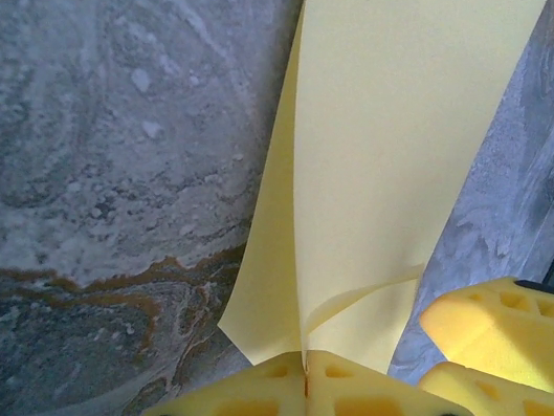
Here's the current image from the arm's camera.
pixel <261, 147> depth estimate (centimeters) = 8
pixel <452, 15> depth estimate (centimeters) = 10
pixel <191, 188> depth estimate (centimeters) = 7
pixel <452, 358> depth estimate (centimeters) = 15
pixel <458, 104> depth estimate (centimeters) = 12
pixel <235, 165> depth estimate (centimeters) = 7
